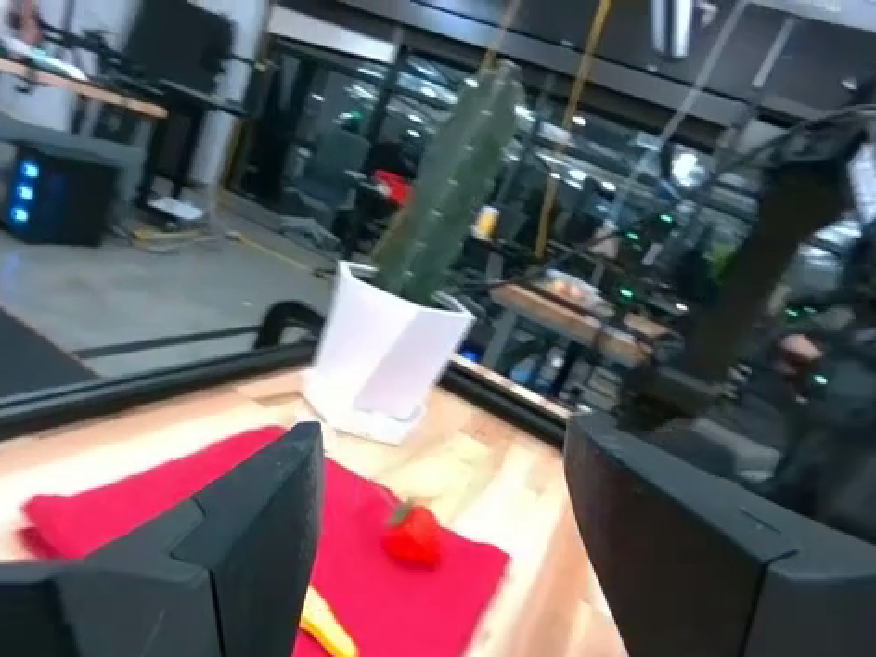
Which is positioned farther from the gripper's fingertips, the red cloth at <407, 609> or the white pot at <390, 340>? The white pot
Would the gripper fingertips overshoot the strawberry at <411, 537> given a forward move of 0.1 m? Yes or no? No
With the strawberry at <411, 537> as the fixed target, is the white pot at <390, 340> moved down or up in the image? Down
